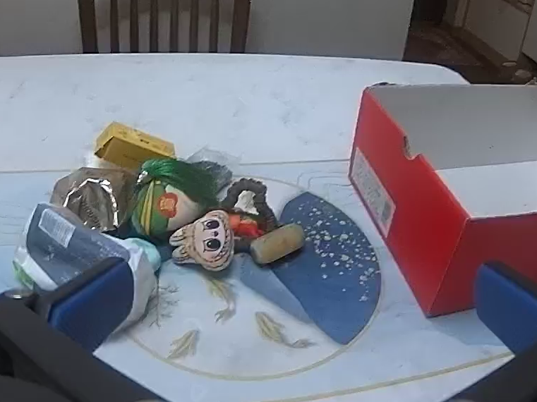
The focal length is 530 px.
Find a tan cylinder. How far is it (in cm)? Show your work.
Pixel: (279, 243)
Endpoints: (252, 258), (303, 230)
Size in pixels = sqrt((303 - 252)**2 + (258 - 230)**2) = 58 px
Real size ~ 5.2 cm
Distance = focal length * real size / size in pixels = 530 * 5.2 / 58 = 47.5 cm
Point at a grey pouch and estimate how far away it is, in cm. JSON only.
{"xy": [65, 242], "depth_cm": 35.6}
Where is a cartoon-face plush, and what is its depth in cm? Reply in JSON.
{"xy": [207, 240], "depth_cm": 41.8}
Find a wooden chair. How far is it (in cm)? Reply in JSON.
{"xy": [166, 3], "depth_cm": 131.4}
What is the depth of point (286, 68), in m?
0.791
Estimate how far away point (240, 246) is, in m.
0.450
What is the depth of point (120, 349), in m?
0.346
